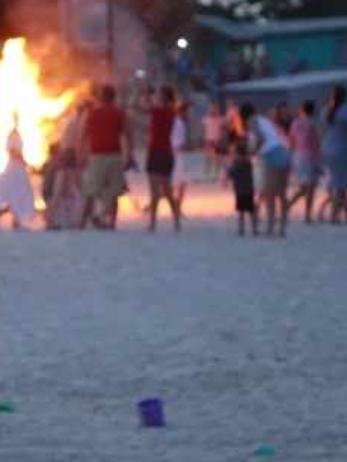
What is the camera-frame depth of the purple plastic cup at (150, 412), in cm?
710.5
